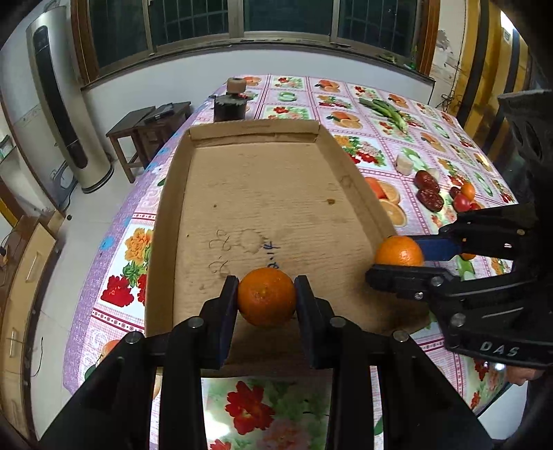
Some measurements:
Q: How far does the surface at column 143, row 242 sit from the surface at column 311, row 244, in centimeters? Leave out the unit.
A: 17.0
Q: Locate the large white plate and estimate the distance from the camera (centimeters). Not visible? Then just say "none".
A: none
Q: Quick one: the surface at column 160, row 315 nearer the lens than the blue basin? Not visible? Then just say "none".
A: none
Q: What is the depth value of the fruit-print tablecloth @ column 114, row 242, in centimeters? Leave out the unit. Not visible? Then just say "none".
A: 19.6
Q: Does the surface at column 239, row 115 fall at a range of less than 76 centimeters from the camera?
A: yes
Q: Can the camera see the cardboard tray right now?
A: yes
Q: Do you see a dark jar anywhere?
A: yes
